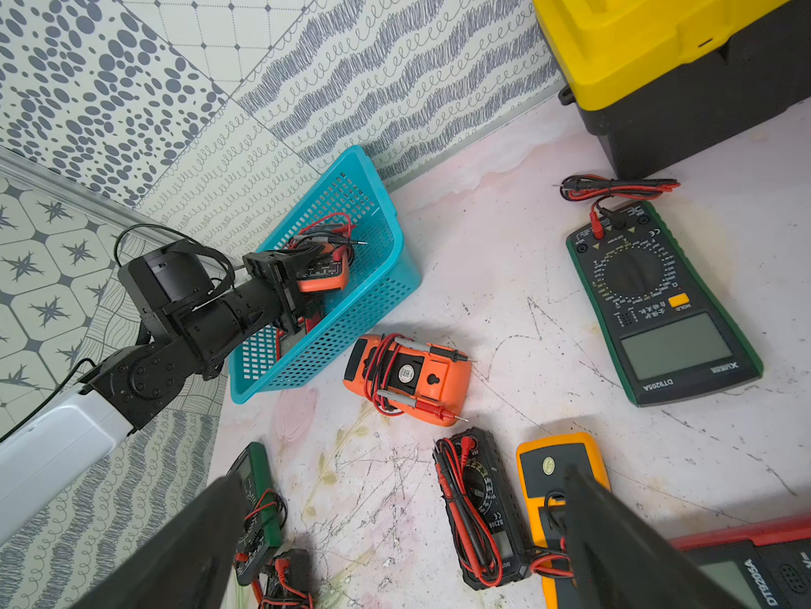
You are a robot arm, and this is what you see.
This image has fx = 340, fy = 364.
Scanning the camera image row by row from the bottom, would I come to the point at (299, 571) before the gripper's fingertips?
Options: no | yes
yes
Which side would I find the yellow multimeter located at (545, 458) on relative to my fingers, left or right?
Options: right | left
right
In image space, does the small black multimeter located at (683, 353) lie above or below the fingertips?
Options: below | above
above
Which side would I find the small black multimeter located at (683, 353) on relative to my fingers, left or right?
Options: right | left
right
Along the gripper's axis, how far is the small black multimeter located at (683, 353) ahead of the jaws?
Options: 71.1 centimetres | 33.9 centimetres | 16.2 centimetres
16.2 centimetres
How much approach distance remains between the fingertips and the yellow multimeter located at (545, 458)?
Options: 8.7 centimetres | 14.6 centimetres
14.6 centimetres
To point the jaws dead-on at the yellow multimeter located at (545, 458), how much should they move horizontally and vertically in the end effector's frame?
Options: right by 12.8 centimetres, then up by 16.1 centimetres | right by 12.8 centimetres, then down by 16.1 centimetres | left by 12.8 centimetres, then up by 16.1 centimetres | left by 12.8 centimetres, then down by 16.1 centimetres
right by 12.8 centimetres, then down by 16.1 centimetres
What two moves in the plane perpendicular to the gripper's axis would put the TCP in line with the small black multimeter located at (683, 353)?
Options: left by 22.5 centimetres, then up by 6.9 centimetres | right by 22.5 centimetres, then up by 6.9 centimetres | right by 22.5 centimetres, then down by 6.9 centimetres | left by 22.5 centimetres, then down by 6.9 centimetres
right by 22.5 centimetres, then down by 6.9 centimetres
